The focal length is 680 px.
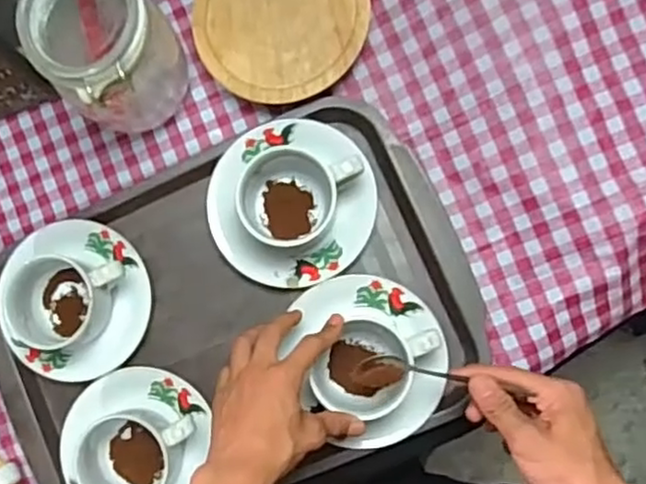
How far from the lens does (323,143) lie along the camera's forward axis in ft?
1.992

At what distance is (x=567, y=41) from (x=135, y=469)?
0.516 m

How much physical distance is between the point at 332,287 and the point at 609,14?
31.3cm

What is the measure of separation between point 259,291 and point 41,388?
225 mm

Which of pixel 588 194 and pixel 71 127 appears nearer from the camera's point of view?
pixel 588 194

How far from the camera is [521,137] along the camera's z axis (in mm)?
597

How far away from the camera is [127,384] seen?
23.62 inches

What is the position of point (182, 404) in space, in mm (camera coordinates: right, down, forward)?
(-126, 146, 595)

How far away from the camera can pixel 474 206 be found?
614 mm

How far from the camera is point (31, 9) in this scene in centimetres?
49.3

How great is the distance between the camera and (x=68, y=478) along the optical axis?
0.585 meters

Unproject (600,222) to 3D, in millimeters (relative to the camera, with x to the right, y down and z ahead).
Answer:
(219, -14, 582)

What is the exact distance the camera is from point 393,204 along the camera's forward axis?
617mm

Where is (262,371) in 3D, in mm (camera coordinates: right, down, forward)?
(-44, 93, 484)

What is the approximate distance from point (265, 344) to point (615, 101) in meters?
0.343

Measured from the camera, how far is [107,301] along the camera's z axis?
604 mm

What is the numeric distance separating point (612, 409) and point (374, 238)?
0.831 metres

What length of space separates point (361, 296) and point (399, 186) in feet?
0.333

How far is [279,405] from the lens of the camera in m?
0.474
